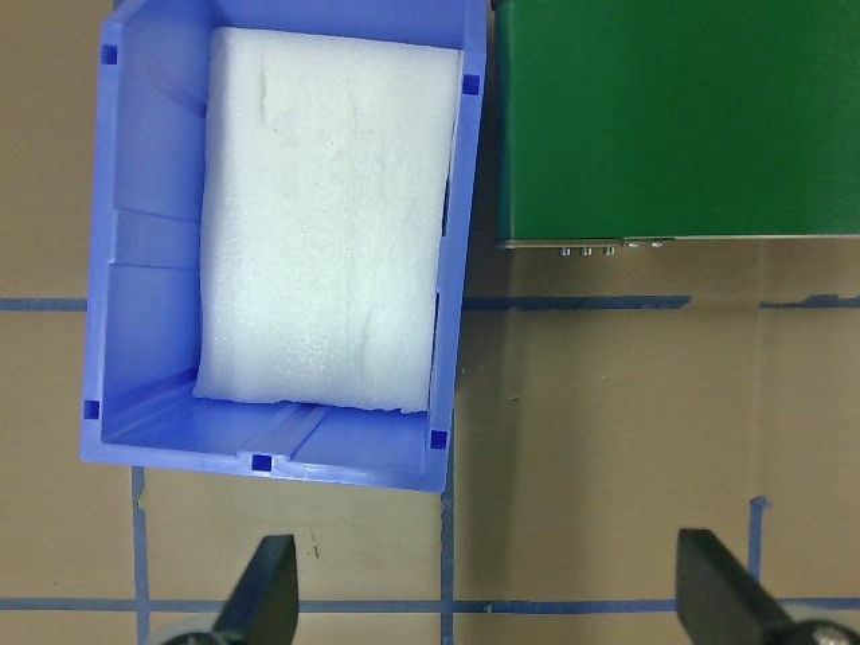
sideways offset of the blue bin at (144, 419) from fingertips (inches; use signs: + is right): -8
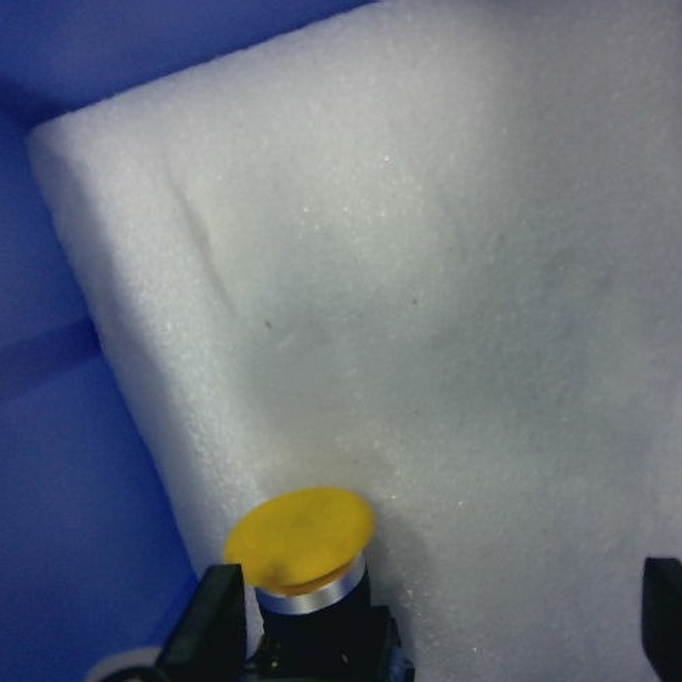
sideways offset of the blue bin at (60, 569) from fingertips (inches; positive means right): -3
